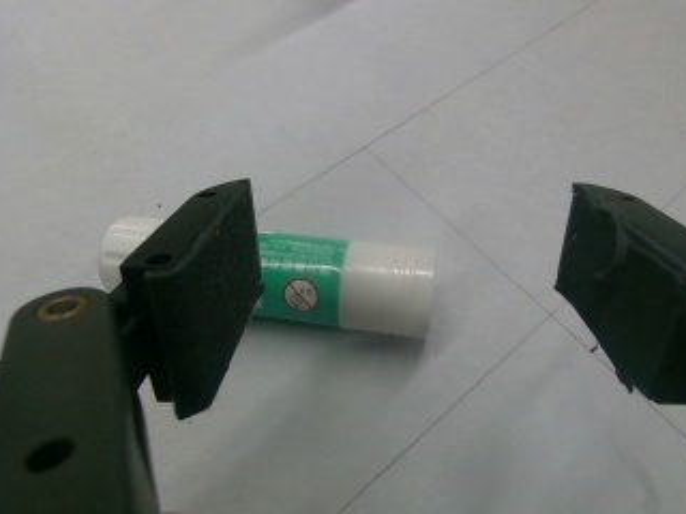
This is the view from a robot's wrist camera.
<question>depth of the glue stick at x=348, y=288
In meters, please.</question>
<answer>Somewhere near 0.129 meters.</answer>
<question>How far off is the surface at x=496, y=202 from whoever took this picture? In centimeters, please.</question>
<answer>16.5 centimeters from the camera.</answer>
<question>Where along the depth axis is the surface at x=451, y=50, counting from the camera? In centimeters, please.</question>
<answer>The depth is 20.9 centimeters.</answer>
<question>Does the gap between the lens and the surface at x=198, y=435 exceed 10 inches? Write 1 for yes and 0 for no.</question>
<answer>0</answer>
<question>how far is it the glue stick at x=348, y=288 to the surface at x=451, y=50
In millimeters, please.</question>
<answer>I'd say 139 millimeters.</answer>
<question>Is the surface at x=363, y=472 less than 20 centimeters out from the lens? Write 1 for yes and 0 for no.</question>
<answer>1</answer>
